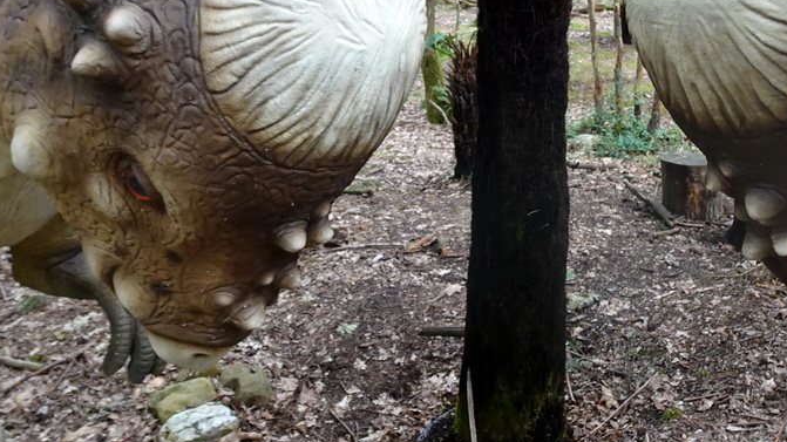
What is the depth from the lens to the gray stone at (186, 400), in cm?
334.6
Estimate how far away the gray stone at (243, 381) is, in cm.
341.2
